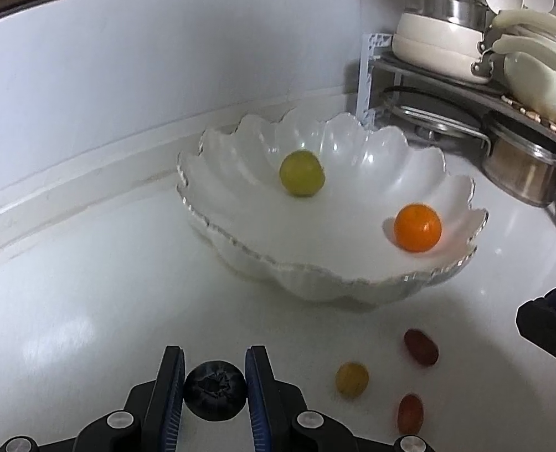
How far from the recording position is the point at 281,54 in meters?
0.464

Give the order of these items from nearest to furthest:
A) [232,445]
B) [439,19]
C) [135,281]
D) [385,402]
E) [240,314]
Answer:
[232,445] → [385,402] → [240,314] → [135,281] → [439,19]

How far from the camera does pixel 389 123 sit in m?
0.604

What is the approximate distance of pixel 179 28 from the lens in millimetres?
346

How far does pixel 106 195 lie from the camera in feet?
1.209

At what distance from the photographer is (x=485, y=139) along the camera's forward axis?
44.4cm

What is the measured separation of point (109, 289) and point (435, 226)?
0.290 metres

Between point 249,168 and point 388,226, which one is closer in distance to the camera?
point 388,226

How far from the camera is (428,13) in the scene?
40.4 cm

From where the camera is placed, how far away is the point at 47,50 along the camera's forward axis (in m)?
0.256

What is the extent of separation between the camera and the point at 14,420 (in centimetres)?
15.3

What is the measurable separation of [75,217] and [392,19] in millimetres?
679

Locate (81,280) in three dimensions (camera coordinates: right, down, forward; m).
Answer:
(-0.175, 0.046, 0.266)

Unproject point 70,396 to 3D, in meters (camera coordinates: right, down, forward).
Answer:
(-0.138, 0.115, 0.178)

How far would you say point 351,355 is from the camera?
225mm

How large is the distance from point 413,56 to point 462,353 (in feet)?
1.375

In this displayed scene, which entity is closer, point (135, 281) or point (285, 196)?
point (135, 281)

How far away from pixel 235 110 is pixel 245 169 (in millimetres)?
137

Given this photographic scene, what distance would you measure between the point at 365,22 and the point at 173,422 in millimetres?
668

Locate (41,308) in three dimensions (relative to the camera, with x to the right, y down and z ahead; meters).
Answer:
(-0.203, 0.068, 0.236)

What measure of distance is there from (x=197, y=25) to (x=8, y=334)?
0.393m

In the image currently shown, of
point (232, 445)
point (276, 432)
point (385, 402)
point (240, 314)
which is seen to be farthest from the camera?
point (240, 314)

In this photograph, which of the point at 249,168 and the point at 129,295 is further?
the point at 249,168
